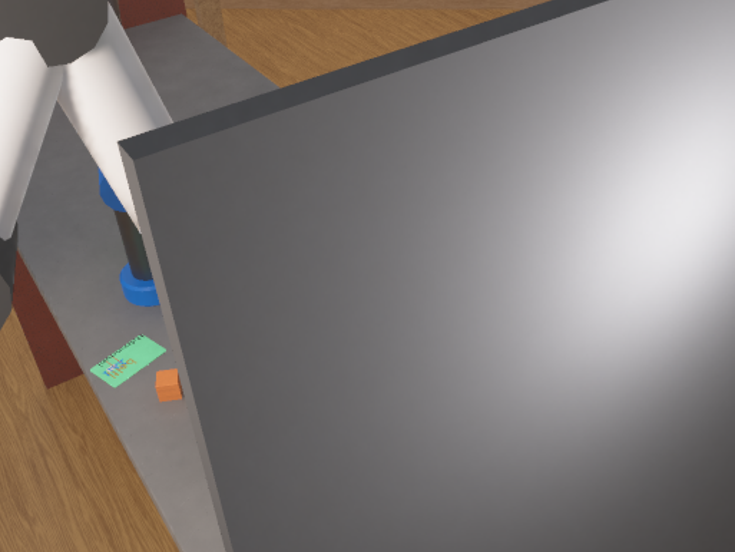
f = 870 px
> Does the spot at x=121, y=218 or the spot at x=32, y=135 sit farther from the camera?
The spot at x=121, y=218
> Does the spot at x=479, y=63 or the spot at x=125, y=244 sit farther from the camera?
The spot at x=125, y=244
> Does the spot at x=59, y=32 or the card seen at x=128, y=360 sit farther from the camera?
The card seen at x=128, y=360
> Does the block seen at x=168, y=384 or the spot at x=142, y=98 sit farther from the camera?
The block seen at x=168, y=384
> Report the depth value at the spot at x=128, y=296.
~1215 millimetres
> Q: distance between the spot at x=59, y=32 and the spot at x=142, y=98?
~94 millimetres
